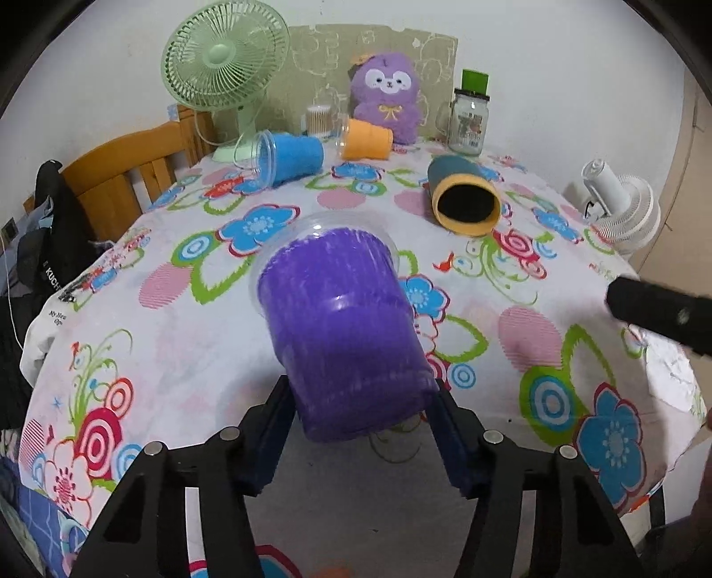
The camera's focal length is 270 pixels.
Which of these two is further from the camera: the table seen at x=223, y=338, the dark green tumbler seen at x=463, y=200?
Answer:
the dark green tumbler
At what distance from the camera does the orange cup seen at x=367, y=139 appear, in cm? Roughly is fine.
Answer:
approx. 35 cm
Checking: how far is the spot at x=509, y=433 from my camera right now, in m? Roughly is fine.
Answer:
approx. 0.12 m
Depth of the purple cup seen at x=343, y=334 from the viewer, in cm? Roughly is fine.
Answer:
approx. 9 cm
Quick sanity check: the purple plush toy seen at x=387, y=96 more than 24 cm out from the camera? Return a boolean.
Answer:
true
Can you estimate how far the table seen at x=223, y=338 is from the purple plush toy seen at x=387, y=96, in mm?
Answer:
approx. 514 mm
